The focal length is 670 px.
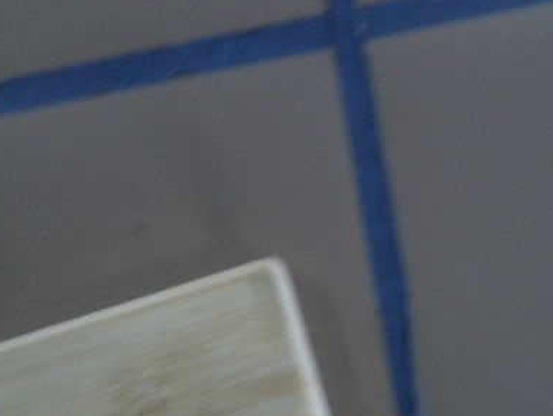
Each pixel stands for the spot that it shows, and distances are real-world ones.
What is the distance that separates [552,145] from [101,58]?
133mm

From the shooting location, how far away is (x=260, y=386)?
17.6 centimetres

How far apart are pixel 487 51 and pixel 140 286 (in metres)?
0.122

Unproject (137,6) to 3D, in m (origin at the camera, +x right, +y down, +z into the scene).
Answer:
(-0.040, -0.058, 0.201)

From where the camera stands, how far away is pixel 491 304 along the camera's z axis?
192 mm

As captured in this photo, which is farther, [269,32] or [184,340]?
[269,32]

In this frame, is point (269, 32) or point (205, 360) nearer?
point (205, 360)

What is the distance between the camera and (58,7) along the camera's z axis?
20.1cm

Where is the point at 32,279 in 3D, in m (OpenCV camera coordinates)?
(-0.070, 0.021, 0.195)

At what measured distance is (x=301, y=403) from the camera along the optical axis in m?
0.176

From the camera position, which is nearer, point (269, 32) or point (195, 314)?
point (195, 314)

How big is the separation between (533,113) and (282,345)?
100 millimetres

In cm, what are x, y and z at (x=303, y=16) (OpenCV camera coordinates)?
(0.8, -5.5, 20.0)

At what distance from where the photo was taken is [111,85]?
0.655 feet

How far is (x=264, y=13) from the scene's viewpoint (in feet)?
0.656

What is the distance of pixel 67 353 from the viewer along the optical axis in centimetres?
17.8

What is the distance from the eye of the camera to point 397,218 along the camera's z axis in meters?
0.195

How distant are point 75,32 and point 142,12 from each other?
0.020 metres

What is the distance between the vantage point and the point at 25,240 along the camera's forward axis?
19.6 cm

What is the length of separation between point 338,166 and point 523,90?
59 millimetres

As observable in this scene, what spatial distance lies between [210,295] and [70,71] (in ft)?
0.256
